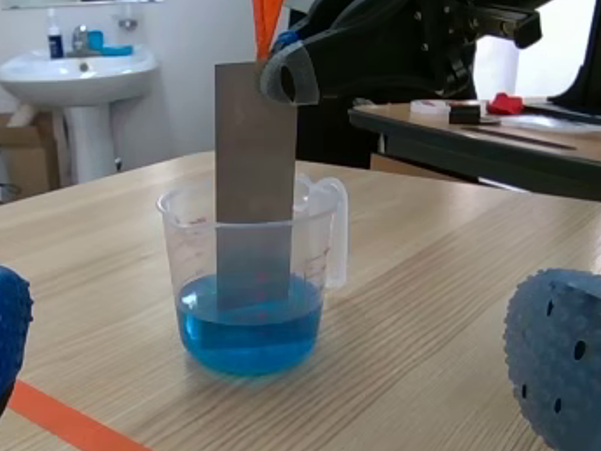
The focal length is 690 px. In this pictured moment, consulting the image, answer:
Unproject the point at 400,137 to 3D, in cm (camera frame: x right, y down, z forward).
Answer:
(13.5, -12.0, 100.2)

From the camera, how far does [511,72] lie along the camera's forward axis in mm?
1341

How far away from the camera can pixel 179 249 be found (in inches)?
13.67

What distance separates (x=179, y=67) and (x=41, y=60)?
49.7 cm

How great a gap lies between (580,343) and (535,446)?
0.23m

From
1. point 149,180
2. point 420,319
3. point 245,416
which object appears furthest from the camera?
point 149,180

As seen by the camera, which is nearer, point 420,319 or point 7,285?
point 7,285

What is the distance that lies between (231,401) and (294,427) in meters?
0.04

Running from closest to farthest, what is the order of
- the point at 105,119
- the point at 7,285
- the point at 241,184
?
the point at 7,285 → the point at 241,184 → the point at 105,119

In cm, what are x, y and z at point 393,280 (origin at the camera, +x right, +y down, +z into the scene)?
(6.3, 3.9, 48.5)

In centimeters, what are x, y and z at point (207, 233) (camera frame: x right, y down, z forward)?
(-4.6, 0.4, 33.5)

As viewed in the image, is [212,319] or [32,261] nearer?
[212,319]

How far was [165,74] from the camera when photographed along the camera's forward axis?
2.58 m

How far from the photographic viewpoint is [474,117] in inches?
41.27

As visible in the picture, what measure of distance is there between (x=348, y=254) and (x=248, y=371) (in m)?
0.20

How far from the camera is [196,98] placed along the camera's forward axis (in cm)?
263.5

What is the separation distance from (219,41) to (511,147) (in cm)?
177.1

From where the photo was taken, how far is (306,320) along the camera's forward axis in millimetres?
356

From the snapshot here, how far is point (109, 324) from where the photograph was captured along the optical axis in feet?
1.33

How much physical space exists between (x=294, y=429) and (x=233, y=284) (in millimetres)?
77

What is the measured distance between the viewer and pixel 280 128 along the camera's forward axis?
0.36m

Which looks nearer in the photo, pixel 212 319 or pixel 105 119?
pixel 212 319

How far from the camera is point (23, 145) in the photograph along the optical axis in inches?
92.70
